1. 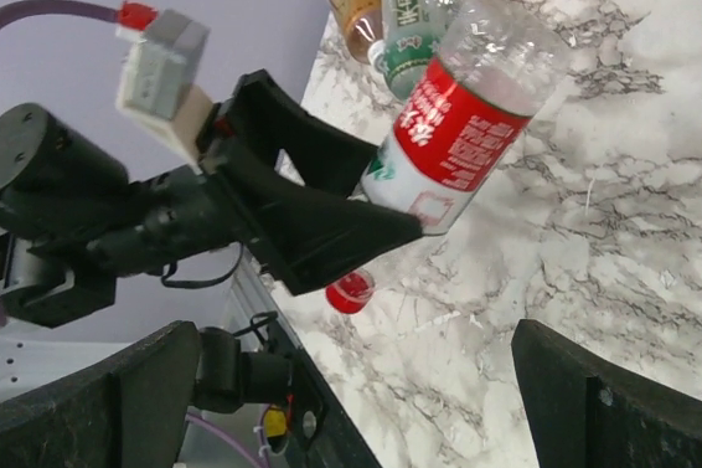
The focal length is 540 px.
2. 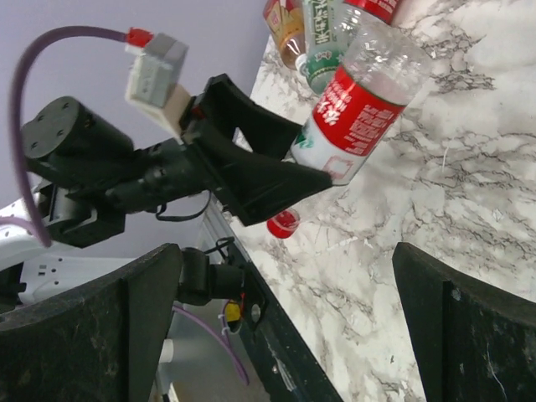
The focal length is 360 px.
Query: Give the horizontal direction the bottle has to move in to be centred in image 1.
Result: left
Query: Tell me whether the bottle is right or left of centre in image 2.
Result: right
